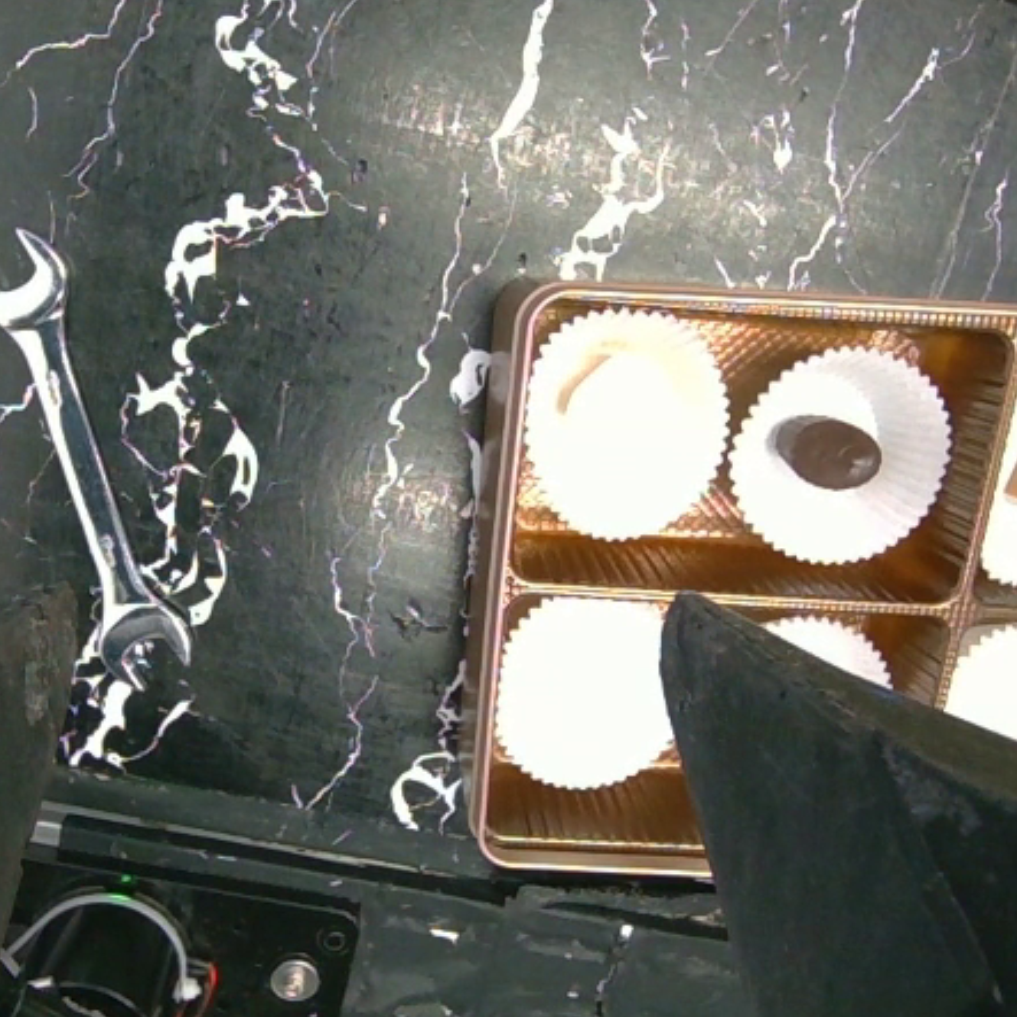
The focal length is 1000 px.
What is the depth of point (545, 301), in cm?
29.2
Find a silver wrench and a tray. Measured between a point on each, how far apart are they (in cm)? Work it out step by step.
Silver wrench: at (28, 306), depth ≈ 35.0 cm
Tray: at (914, 593), depth ≈ 33.9 cm
Difference in the image plane ≈ 32.4 cm
Depth difference = 35.0 - 33.9 = 1.1 cm
Total distance = √(difference in the image plane² + depth difference²) = √(32.4² + 1.1²) = 32.4 cm
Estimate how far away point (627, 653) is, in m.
0.353
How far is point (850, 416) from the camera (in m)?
0.342
